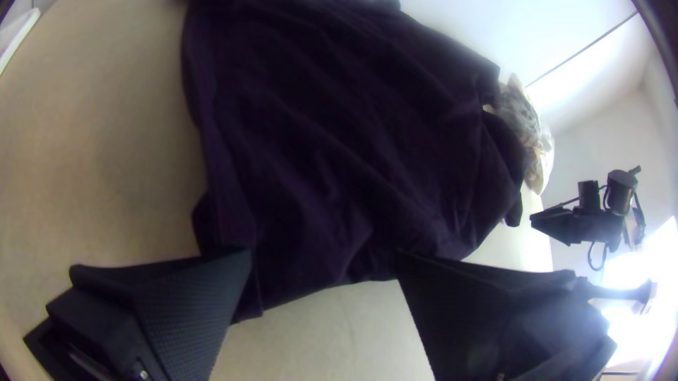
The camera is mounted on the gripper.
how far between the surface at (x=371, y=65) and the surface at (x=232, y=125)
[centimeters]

17.8 cm

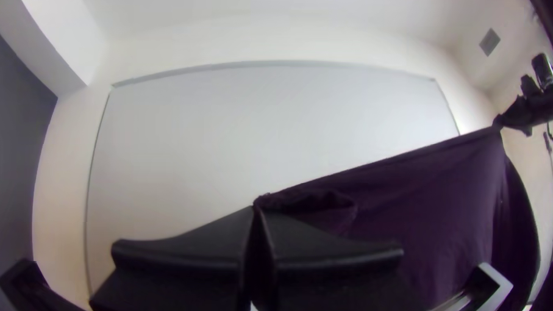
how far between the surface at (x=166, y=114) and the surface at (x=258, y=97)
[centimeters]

39.6 cm

